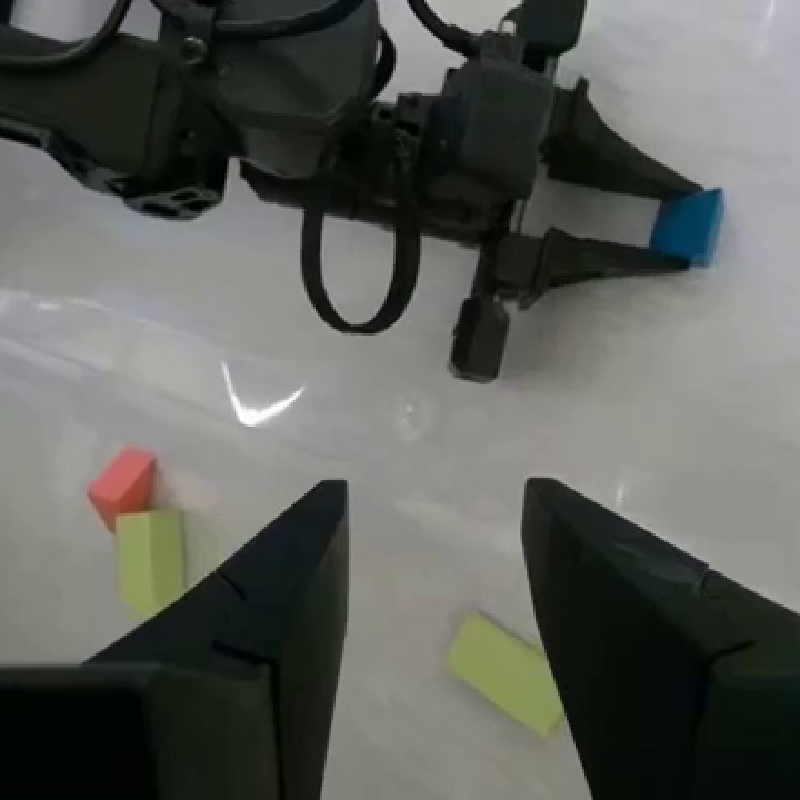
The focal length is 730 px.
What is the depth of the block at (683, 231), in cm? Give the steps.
Actual size ≈ 2.9 cm
Endpoints: (679, 256), (691, 195)
Size in the image = √((691 - 679)² + (256 - 195)²) = 62 px
Depth = focal length × actual size / size in the image = 730 × 2.9 / 62 = 34.1 cm
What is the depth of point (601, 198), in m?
0.370
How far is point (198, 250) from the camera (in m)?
0.496
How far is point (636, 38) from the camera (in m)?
0.369
